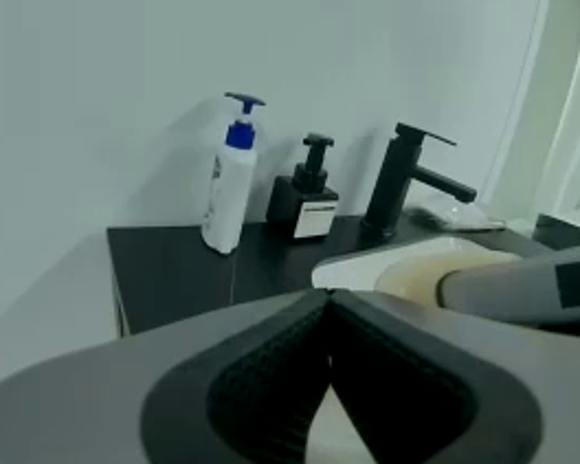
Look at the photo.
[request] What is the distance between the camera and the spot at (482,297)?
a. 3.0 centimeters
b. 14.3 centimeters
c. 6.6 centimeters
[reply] b.
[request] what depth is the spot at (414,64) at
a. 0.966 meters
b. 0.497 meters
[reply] b.
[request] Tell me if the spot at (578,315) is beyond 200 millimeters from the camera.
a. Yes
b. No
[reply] b.
